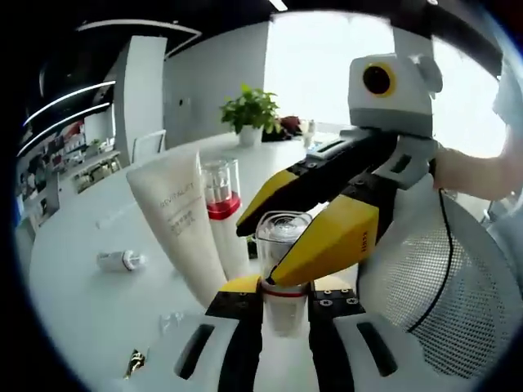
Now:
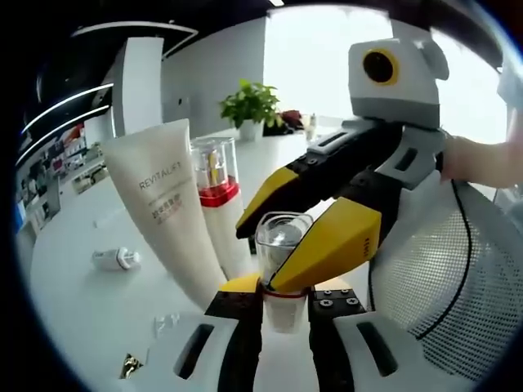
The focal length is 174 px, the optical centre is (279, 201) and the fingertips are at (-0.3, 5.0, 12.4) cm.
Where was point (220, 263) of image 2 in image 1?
[223, 267]
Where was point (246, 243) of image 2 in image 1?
[245, 250]
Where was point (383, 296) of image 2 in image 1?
[373, 301]
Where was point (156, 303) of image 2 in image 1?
[161, 303]
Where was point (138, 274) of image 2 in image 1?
[143, 275]
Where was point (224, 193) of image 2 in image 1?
[228, 208]
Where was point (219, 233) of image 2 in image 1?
[223, 242]
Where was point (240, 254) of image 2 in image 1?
[240, 259]
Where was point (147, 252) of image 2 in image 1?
[154, 255]
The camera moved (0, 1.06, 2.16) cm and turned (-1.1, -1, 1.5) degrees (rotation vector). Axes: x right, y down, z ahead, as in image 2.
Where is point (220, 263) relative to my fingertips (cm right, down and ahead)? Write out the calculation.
In image 1: (223, 267)
Lens distortion: small
With the camera's turn undone = (223, 267) rotated by (1.1, 1, -1.5) degrees = (228, 264)
Shift in x = 228 - 220 = 8 px, too small to triangulate
Depth: about 15.5 cm
Right of the camera: about -5.8 cm
Down from the camera: about 6.1 cm
Offset = (right, down, depth) - fingertips = (-5.8, 6.1, 15.5) - (-0.3, 5.0, 12.4) = (-5.5, 1.1, 3.1) cm
Would the fingertips close on that exact spot? no
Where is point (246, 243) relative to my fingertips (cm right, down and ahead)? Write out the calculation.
In image 1: (245, 250)
Lens distortion: small
With the camera's turn undone = (245, 250) rotated by (1.1, 1, -1.5) degrees = (250, 247)
Shift in x = 250 - 246 = 4 px, too small to triangulate
Depth: about 17.8 cm
Right of the camera: about -3.5 cm
Down from the camera: about 4.5 cm
Offset = (right, down, depth) - fingertips = (-3.5, 4.5, 17.8) - (-0.3, 5.0, 12.4) = (-3.2, -0.5, 5.4) cm
Would the fingertips close on that exact spot? no
